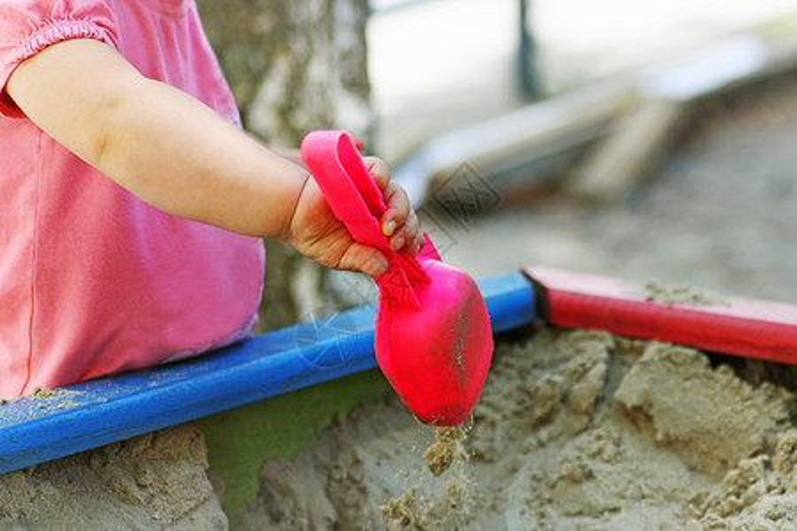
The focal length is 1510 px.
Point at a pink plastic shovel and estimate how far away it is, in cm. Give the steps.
Location: (408, 294)
Edges: (323, 131), (468, 411)
Span in pixels = sqrt((468 - 323)^2 + (411 - 131)^2) = 315 px
Real span: about 18.5 cm
Depth = focal length * real span / span in pixels = 1510 * 18.5 / 315 = 88.7 cm
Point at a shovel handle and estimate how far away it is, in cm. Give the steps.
Location: (360, 207)
Edges: (316, 131), (418, 308)
Span in pixels = sqrt((418 - 316)^2 + (308 - 131)^2) = 204 px
Real span: about 11.0 cm
Depth = focal length * real span / span in pixels = 1510 * 11.0 / 204 = 81.4 cm
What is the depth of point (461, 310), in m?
0.891
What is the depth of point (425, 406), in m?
0.906
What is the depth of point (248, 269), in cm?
108.5
